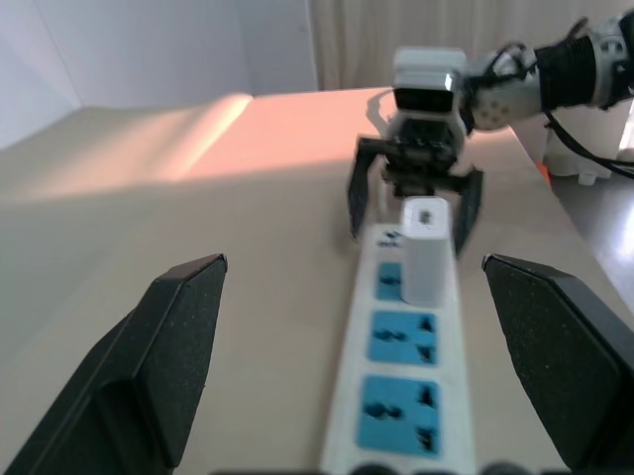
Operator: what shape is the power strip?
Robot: a long, thin rectangle
Operator: Camera distance of point [74, 80]? Use inches.
Robot: 33.2 in
Operator: Give the depth of point [390, 290] relative to the camera. Use inches.
Robot: 9.8 in
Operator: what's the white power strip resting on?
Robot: a light-coloured tabletop
Operator: How far into the scene is point [601, 418], counting from the camera? Use inches.
Robot: 2.4 in
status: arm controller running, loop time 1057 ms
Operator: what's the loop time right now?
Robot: the loop time is 1057 ms.
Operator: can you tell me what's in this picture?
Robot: a robot arm's gripper is at a white plug block on a power strip with blue sockets, on a pale table, with another gripper's dark fingers in the foreground.
Operator: How much distance separates the camera from the white charger located at [426, 251]? Use inches.
Robot: 8.4 in
